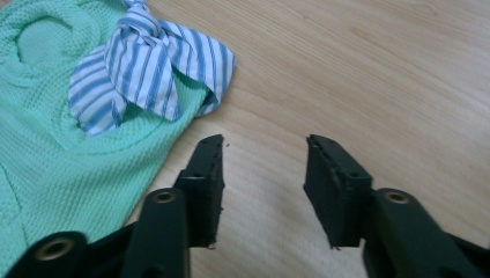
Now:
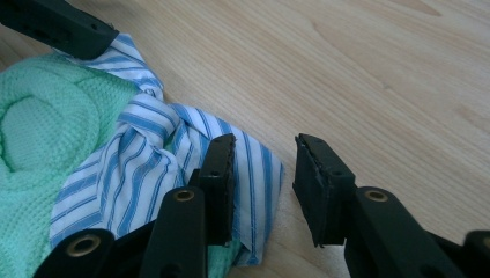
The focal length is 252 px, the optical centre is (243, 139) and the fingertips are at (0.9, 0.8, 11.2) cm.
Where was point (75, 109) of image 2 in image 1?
[81, 21]
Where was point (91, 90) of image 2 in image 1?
[91, 11]
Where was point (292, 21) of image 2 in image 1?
out of view
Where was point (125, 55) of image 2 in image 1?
out of view
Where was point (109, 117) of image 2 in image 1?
[106, 29]
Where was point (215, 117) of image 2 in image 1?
[187, 28]
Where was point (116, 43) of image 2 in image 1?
out of view
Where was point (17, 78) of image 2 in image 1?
[32, 2]
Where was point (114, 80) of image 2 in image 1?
[109, 3]
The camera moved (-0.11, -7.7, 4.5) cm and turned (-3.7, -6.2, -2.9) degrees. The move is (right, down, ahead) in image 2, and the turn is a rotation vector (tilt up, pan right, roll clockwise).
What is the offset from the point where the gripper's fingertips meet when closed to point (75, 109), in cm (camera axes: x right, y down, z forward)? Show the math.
Same point in image 1: (81, 21)
Lens distortion: small
Corrected for the turn = (81, 21) rotated by (3.7, 6.2, 2.9) degrees = (119, 1)
Parallax in y = 1 - 109 = -108 px
Pixels from centre = 1 - 139 = -138 px
Depth = (focal length · move down - pixels from centre · move ahead) / parallax = (252 · (-7.7) - (-138) · 4.5) / (-108) = (-1940.4 - (-621)) / (-108) = -1319.4 / (-108) = 12.2 cm
Right of the camera = (x - centre x) · depth / focal length = (75 - 243) · 12.2 / 252 = -8.1 cm
Down from the camera = (y - centre y) · depth / focal length = (109 - 139) · 12.2 / 252 = -1.5 cm
Offset = (right, down, depth) - fingertips = (-8.1, -1.5, 12.2) - (0.9, 0.8, 11.2) = (-9.0, -2.3, 1.0) cm
Is that point where the fingertips would close? no
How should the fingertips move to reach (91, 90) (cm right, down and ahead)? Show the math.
Same point in image 1: (91, 11)
Lens distortion: small
Corrected for the turn = (91, 11) rotated by (3.7, 6.2, 2.9) degrees = (128, -9)
Parallax in y = -9 - 90 = -99 px
Pixels from centre = -9 - 139 = -148 px
Depth = (focal length · move down - pixels from centre · move ahead) / parallax = (252 · (-7.7) - (-148) · 4.5) / (-99) = (-1940.4 - (-666)) / (-99) = -1274.4 / (-99) = 12.9 cm
Right of the camera = (x - centre x) · depth / focal length = (91 - 243) · 12.9 / 252 = -7.8 cm
Down from the camera = (y - centre y) · depth / focal length = (90 - 139) · 12.9 / 252 = -2.5 cm
Offset = (right, down, depth) - fingertips = (-7.8, -2.5, 12.9) - (0.9, 0.8, 11.2) = (-8.7, -3.3, 1.7) cm
Is that point where the fingertips would close? no
